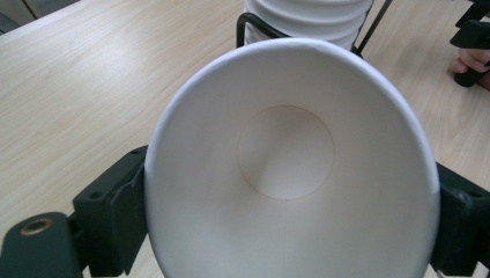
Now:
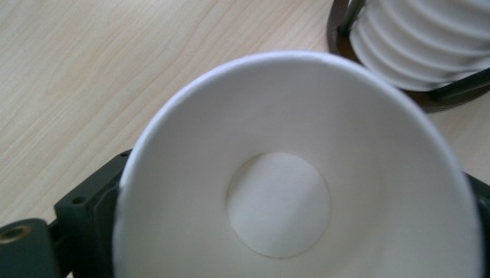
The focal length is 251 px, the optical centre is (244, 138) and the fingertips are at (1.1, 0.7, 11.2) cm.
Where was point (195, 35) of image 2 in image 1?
[152, 103]
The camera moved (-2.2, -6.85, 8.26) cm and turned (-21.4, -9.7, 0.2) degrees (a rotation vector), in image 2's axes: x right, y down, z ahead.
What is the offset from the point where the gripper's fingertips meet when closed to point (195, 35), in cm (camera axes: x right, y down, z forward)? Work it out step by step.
Match in image 1: (152, 103)
Lens distortion: small
With the camera's turn undone = (152, 103) rotated by (21.4, 9.7, -0.2) degrees = (189, 2)
Disparity in y = 2 - 35 = -33 px
Pixels from centre = 2 - 138 = -136 px
Depth = (focal length * move down - pixels from centre * move ahead) / disparity = (251 * (-6.85) - (-136) * 8.26) / (-33) = (-1719.35 - (-1123.36)) / (-33) = -595.99 / (-33) = 18.1 cm
Right of the camera = (x - centre x) * depth / focal length = (195 - 244) * 18.1 / 251 = -3.5 cm
Down from the camera = (y - centre y) * depth / focal length = (35 - 138) * 18.1 / 251 = -7.4 cm
From the fingertips = (right, down, depth) - fingertips = (-3.5, -7.4, 18.1) - (1.1, 0.7, 11.2) = (-4.6, -8.1, 6.9) cm
Between the fingers? no
